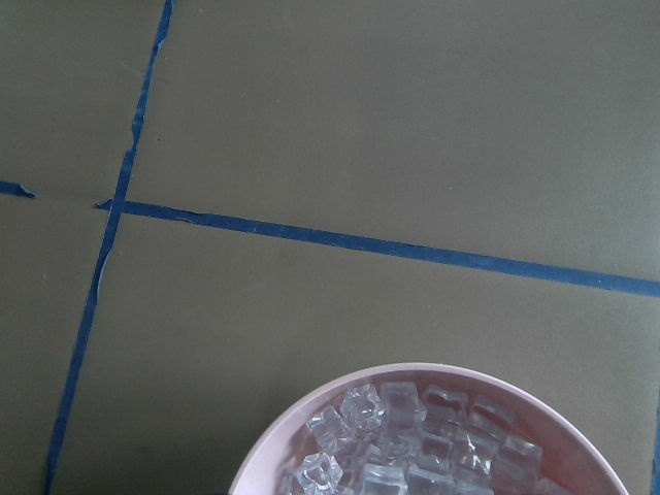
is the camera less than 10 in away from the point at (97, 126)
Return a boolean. False
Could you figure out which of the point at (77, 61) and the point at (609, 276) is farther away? point at (77, 61)
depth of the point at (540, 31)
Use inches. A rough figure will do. 14
